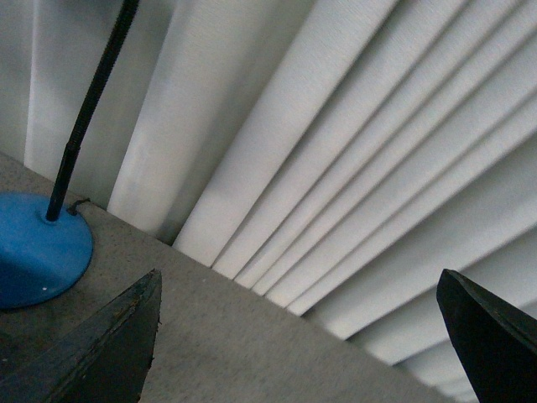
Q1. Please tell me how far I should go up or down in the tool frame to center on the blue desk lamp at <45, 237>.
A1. down by 13.6cm

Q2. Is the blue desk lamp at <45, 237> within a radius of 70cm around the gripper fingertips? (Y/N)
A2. Y

